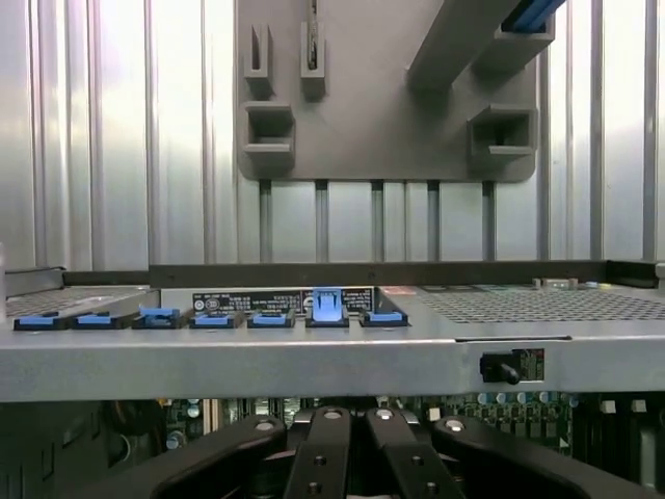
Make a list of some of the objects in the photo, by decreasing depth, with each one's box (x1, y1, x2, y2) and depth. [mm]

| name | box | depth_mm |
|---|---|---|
| green circuit board | [419, 392, 576, 455] | 275 |
| gray plastic tool holder | [468, 104, 536, 170] | 274 |
| gray plastic tool holder | [243, 101, 295, 178] | 265 |
| gray plastic tool holder | [300, 22, 326, 102] | 265 |
| gray plastic tool holder | [243, 24, 273, 100] | 264 |
| gray plastic tool holder | [473, 17, 555, 76] | 264 |
| gray plastic tool holder | [407, 0, 520, 90] | 203 |
| blue plastic clip | [312, 288, 343, 322] | 154 |
| blue plastic clip | [139, 307, 180, 318] | 147 |
| blue plastic clip | [368, 312, 403, 323] | 144 |
| black plastic connector | [247, 309, 295, 329] | 143 |
| blue plastic clip | [76, 314, 112, 325] | 143 |
| blue plastic clip | [252, 314, 287, 325] | 143 |
| blue plastic clip | [194, 315, 229, 326] | 142 |
| black plastic connector | [189, 311, 245, 330] | 142 |
| black plastic connector | [71, 312, 138, 330] | 142 |
| black plastic connector | [14, 312, 74, 332] | 141 |
| blue plastic clip | [19, 316, 58, 326] | 141 |
| black plastic connector | [480, 352, 522, 385] | 119 |

